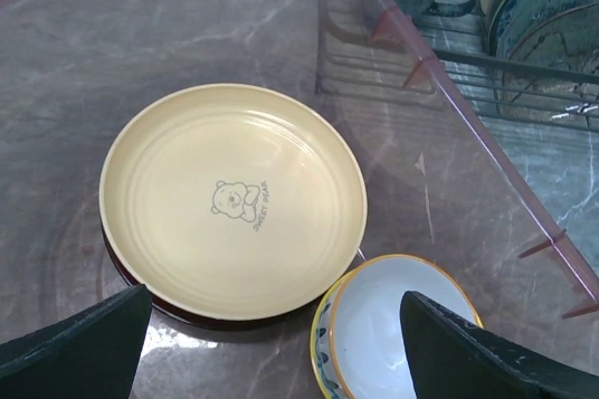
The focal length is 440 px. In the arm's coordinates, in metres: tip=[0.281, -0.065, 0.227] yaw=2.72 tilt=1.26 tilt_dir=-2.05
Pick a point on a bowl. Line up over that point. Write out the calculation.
Bowl: pixel (365, 368)
Going straight down, the gripper lands at: (231, 367)
Error right in the picture: about 0.079 m
Error up in the picture: about -0.006 m
Picture right, in the arm's axes = (cos(yaw), sin(yaw)) = (cos(2.72), sin(2.72)) = (-0.912, 0.409)
Picture up, in the arm's axes = (-sin(yaw), cos(yaw)) = (-0.409, -0.912)
Move = error right * picture right + error up * picture up = 0.079 * (-0.912, 0.409) + (-0.006) * (-0.409, -0.912) = (-0.070, 0.038) m
Goal = tip + move = (0.281, -0.065) + (-0.070, 0.038) = (0.211, -0.027) m
Length of the move = sqrt((-0.070)^2 + 0.038^2) = 0.080 m
Lined up before moving (within 0.02 m)? 0.080 >= 0.02, so no
